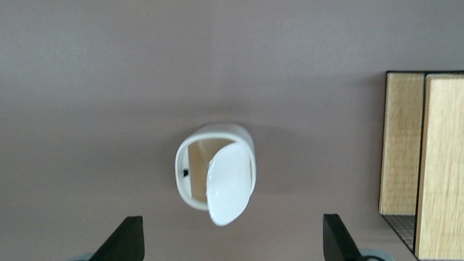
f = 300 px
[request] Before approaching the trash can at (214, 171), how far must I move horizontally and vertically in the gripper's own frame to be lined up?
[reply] 0.058m to the left, 0.091m down
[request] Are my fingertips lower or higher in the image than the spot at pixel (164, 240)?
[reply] higher
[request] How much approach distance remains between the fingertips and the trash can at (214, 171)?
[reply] 0.328m
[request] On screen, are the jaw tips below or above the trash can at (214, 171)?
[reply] below
